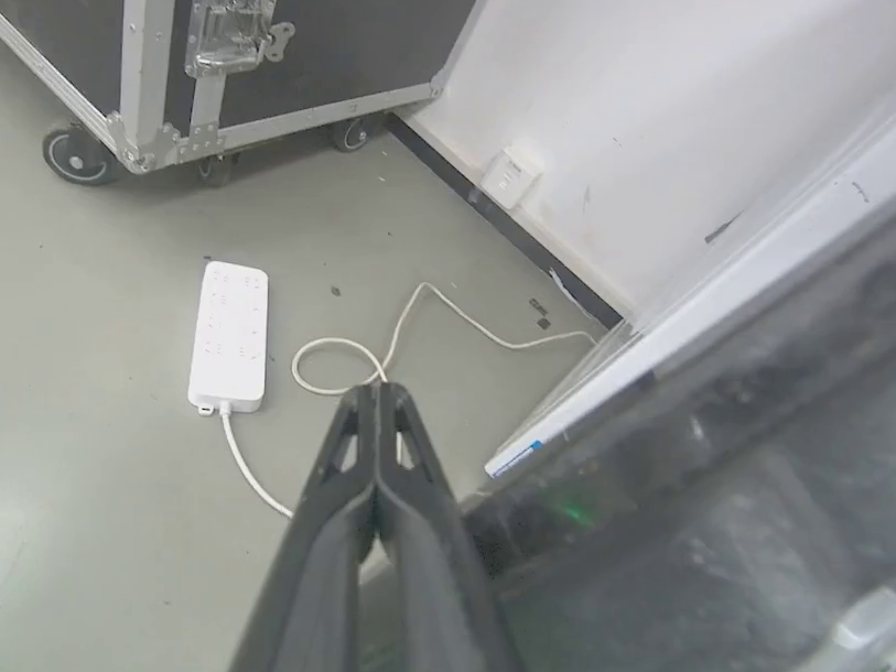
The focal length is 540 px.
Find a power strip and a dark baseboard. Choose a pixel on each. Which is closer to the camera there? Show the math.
Power strip: at (228, 344), depth ≈ 75.5 cm
Dark baseboard: at (429, 156), depth ≈ 127.0 cm
Depths: 75.5 < 127.0
Closer: power strip
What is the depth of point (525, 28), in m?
0.99
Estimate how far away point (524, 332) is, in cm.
103.7
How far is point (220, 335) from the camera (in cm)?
75.9
